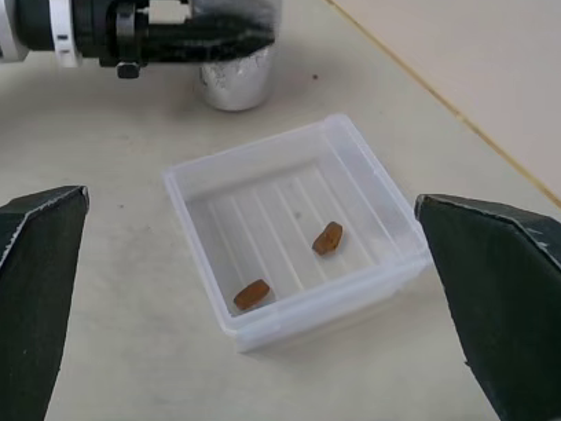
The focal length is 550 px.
| the box z distance from camera | 29.8 centimeters |
| the box aperture needed | 11.1 centimeters |
